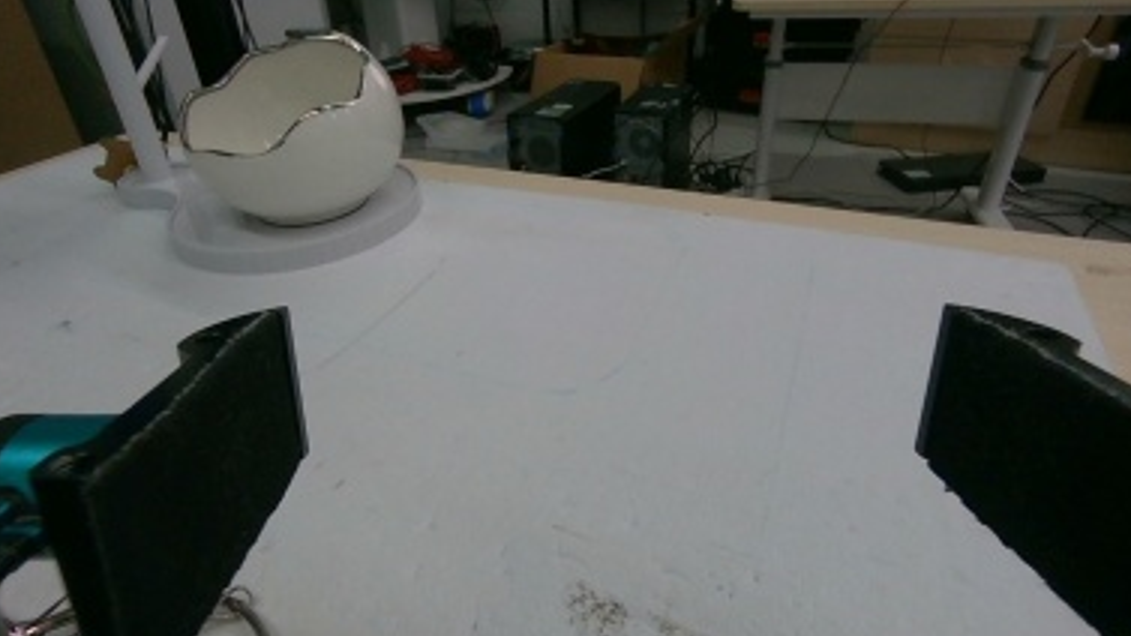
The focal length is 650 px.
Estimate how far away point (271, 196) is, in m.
0.383
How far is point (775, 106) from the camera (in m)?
1.684
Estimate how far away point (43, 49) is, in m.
1.485
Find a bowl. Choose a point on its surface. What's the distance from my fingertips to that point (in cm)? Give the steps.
Where the fingertips would meet: at (591, 343), depth ≈ 11.2 cm
Bowl: at (307, 166), depth ≈ 37.4 cm
Ahead = object depth − fingertip depth = 37.4 − 11.2 = 26.2 cm
Right of the fingertips ≈ -14.2 cm
Down from the fingertips ≈ -8.6 cm
Straight-line distance = √(ahead² + right² + down²) = √(26.2² + (-14.2)² + (-8.6)²) = 31.0 cm
